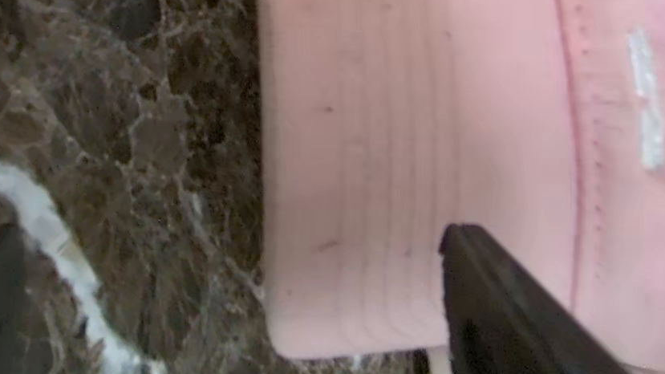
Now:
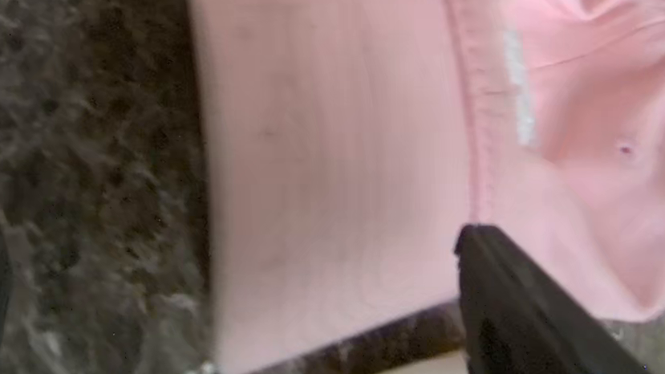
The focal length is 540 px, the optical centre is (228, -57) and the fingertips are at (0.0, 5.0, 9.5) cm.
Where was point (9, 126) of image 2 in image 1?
[178, 9]
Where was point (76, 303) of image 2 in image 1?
[218, 176]
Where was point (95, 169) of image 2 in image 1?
[244, 65]
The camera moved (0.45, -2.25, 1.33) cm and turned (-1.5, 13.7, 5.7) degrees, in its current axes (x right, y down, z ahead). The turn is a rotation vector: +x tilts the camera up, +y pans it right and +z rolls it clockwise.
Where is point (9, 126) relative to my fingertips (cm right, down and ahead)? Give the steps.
In image 1: (178, 9)
Lens distortion: small
Without the rotation = (178, 9) rotated by (1.5, -13.7, -5.7) degrees = (49, 9)
Disparity in y = 9 − 126 = -117 px
Pixels from centre = 9 − (-57) = 66 px
Depth = (focal length × move down − pixels from centre × move ahead) ÷ disparity = (540 × (-2.25) − 66 × 1.33) ÷ (-117) = (-1215 − 87.78) ÷ (-117) = -1302.78 ÷ (-117) = 11.1 cm
Right of the camera ≈ -4.5 cm
Down from the camera ≈ 3.6 cm
Offset = (right, down, depth) − fingertips = (-4.5, 3.6, 11.1) − (0.0, 5.0, 9.5) = (-4.5, -1.4, 1.6) cm
Between the fingers? no
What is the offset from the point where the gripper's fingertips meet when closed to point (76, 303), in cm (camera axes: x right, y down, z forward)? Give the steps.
In image 1: (218, 176)
Lens distortion: small
Without the rotation = (218, 176) rotated by (1.5, -13.7, -5.7) degrees = (110, 172)
Disparity in y = 172 − 303 = -131 px
Pixels from centre = 172 − (-57) = 229 px
Depth = (focal length × move down − pixels from centre × move ahead) ÷ disparity = (540 × (-2.25) − 229 × 1.33) ÷ (-131) = (-1215 − 304.57) ÷ (-131) = -1519.57 ÷ (-131) = 11.6 cm
Right of the camera ≈ -3.3 cm
Down from the camera ≈ 7.3 cm
Offset = (right, down, depth) − fingertips = (-3.3, 7.3, 11.6) − (0.0, 5.0, 9.5) = (-3.3, 2.3, 2.1) cm
Between the fingers? no
